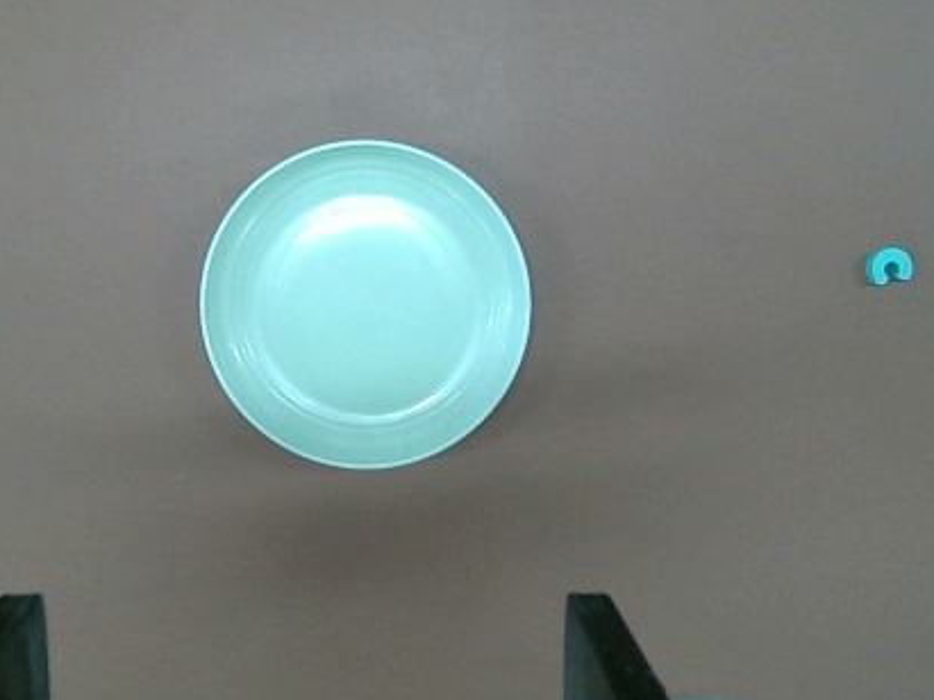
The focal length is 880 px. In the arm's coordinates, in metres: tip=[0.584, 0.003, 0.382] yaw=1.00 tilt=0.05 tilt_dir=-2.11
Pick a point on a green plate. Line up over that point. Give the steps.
Green plate: at (364, 287)
Spot straight below the gripper: (378, 325)
Gap right in the image ~ -0.008 m
Gap up in the image ~ 0.023 m
Image right, in the arm's axes = (cos(yaw), sin(yaw)) = (cos(1.00), sin(1.00)) = (0.540, 0.841)
Image up, in the arm's axes = (-sin(yaw), cos(yaw)) = (-0.841, 0.540)
Move = gap right * image right + gap up * image up = -0.008 * (0.540, 0.841) + 0.023 * (-0.841, 0.540) = (-0.024, 0.006) m
Goal = tip + move = (0.584, 0.003) + (-0.024, 0.006) = (0.560, 0.009) m
Distance to move = sqrt((-0.024)**2 + 0.006**2) = 0.025 m
Lined up before the move (within 0.02 m)? 0.025 >= 0.02, so no
